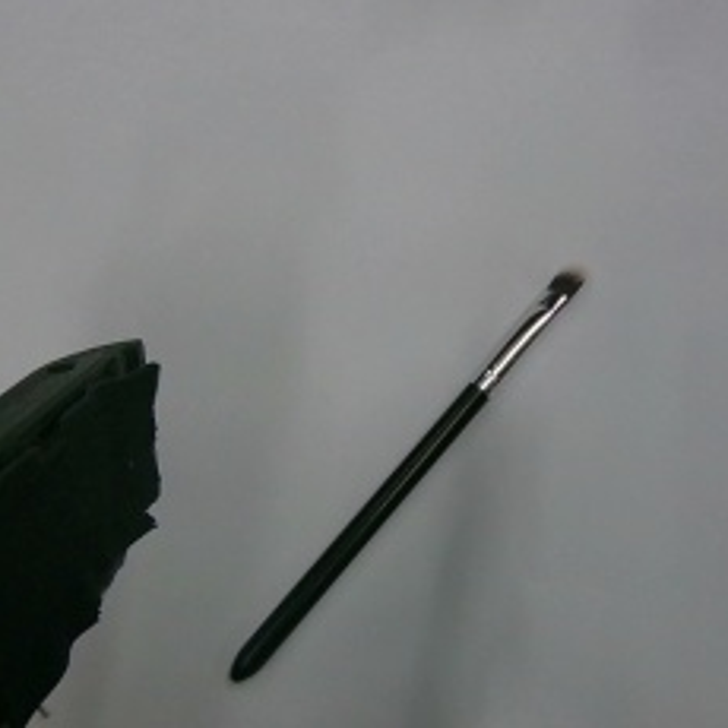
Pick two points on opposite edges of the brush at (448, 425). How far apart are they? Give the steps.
Actual span ≈ 15.5 cm
Edges: (233, 679), (576, 274)
Apparent span = √((576 - 233)² + (679 - 274)²) = 531 px
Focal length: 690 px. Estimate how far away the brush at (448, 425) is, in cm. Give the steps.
Distance = focal length × actual span / apparent span = 690 × 15.5 / 531 = 20.1 cm
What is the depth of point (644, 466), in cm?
20.3
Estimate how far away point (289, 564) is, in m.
0.192
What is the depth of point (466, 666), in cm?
18.4
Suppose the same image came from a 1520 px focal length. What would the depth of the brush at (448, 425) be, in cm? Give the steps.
Distance = focal length × actual span / apparent span = 1520 × 15.5 / 531 = 44.4 cm
